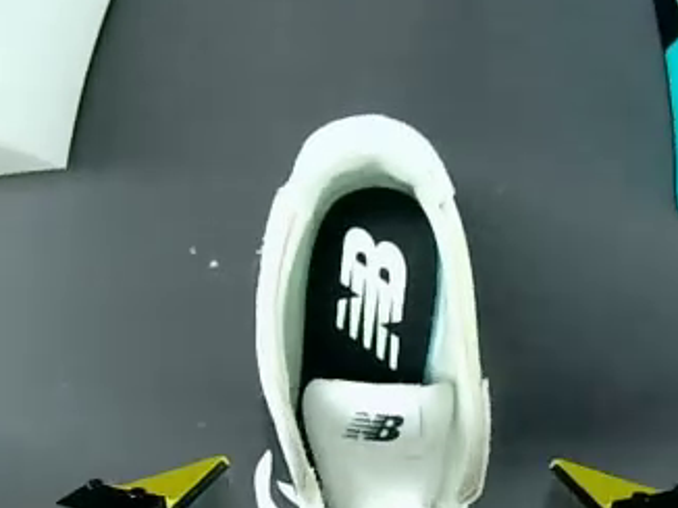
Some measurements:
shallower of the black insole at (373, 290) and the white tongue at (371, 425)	The white tongue
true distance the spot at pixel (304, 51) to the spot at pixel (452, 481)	23.9 centimeters
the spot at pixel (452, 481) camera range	14.3 centimeters
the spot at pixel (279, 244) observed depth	15.6 centimeters
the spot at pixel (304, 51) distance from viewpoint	24.6 centimeters
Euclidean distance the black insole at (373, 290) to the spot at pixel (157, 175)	15.0 centimeters
